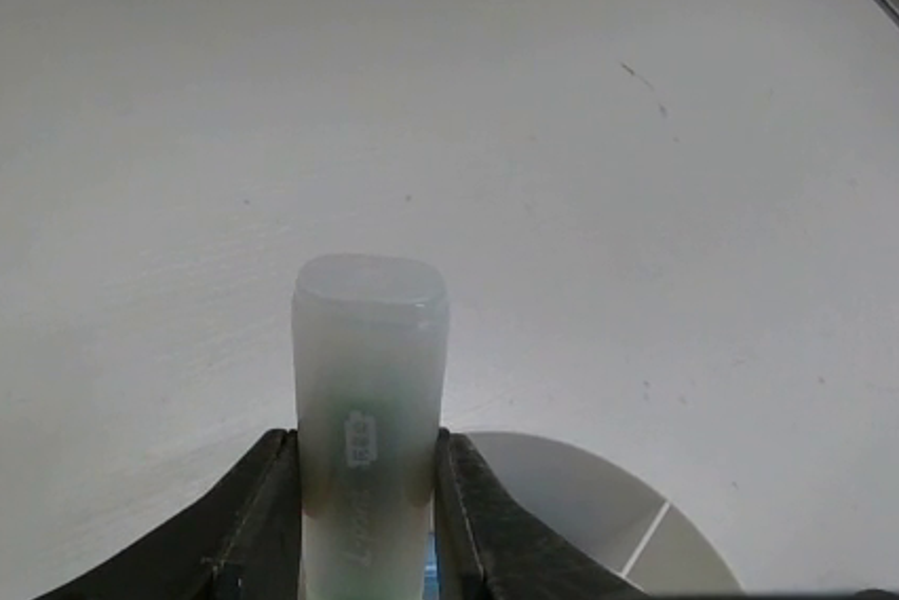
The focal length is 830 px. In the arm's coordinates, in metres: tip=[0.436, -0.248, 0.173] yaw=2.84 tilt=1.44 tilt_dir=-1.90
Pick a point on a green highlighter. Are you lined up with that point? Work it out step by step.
Green highlighter: at (368, 313)
Going straight down, the gripper lands at: (372, 448)
Error right in the image: about -0.008 m
Error up in the image: about 0.004 m
Image right, in the arm's axes = (cos(yaw), sin(yaw)) = (cos(2.84), sin(2.84)) = (-0.955, 0.297)
Image up, in the arm's axes = (-sin(yaw), cos(yaw)) = (-0.297, -0.955)
Move = error right * image right + error up * image up = -0.008 * (-0.955, 0.297) + 0.004 * (-0.297, -0.955) = (0.006, -0.006) m
New position = tip + move = (0.436, -0.248) + (0.006, -0.006) = (0.442, -0.254) m
Length of the move = sqrt(0.006^2 + (-0.006)^2) = 0.008 m
Lined up (within 0.02 m)? 0.008 < 0.02, so yes
